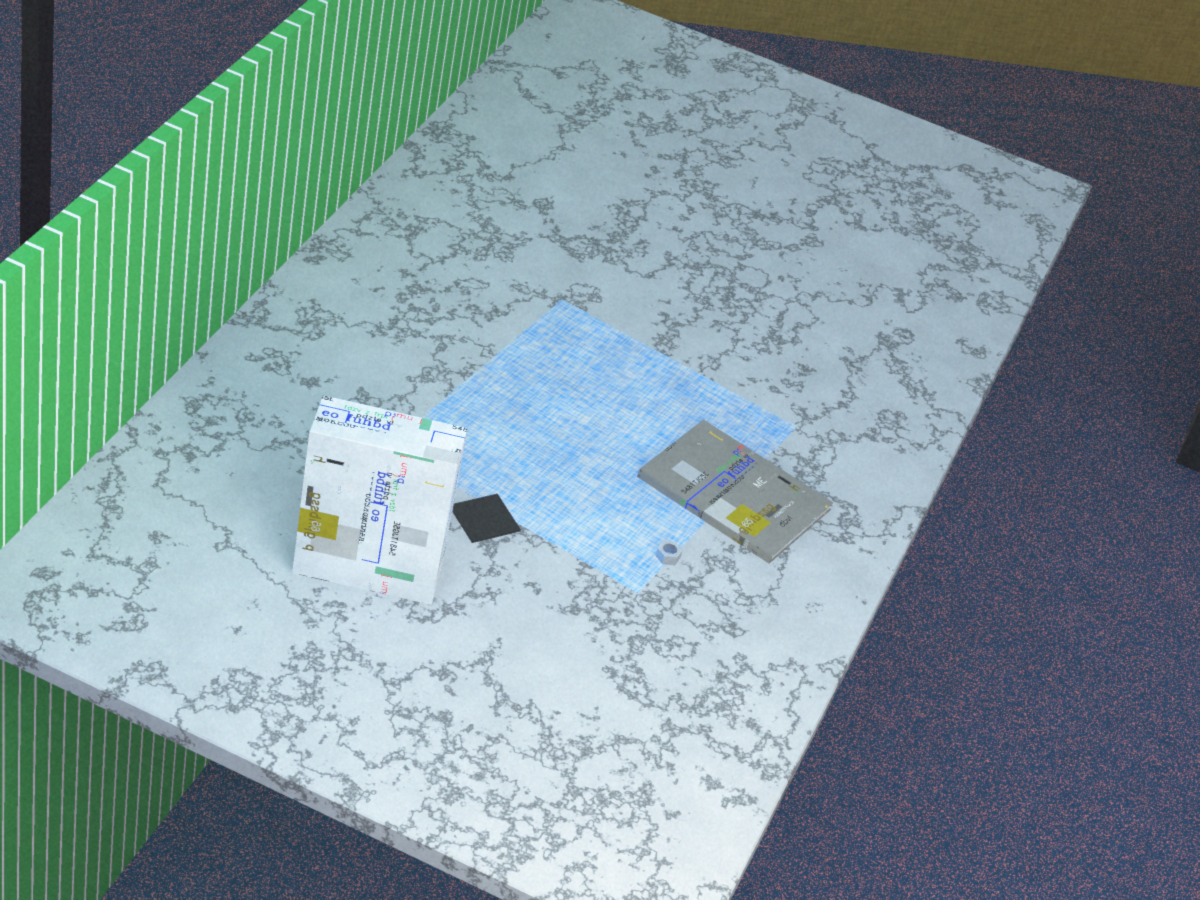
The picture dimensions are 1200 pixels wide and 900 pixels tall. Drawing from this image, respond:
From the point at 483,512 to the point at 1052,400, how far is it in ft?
6.905

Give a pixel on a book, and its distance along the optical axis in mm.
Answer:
(735,490), 2738 mm

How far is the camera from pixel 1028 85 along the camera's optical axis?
533.9 cm

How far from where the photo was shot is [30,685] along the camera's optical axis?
2.708 m

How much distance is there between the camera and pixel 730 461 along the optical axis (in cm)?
277.4

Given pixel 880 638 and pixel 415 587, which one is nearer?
pixel 415 587

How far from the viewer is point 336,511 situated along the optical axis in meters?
2.457

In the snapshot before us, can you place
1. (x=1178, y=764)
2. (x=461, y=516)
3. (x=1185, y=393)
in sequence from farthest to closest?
(x=1185, y=393) → (x=1178, y=764) → (x=461, y=516)

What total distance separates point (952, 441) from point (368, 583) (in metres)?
0.807

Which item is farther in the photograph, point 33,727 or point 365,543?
point 33,727

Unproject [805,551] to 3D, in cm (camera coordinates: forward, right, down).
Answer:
(269.9, 24.1, 11.9)

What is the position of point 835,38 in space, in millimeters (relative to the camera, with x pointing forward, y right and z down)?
(5328, 546, -954)

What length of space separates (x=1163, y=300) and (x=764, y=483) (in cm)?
229.1

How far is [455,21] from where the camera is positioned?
316.0cm

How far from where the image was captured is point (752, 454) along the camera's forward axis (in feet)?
9.157

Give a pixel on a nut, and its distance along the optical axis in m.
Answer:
[671,549], 2.654 m

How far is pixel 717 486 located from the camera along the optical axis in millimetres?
2737

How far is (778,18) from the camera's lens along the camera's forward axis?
17.337 feet

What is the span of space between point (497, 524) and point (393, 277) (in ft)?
1.497
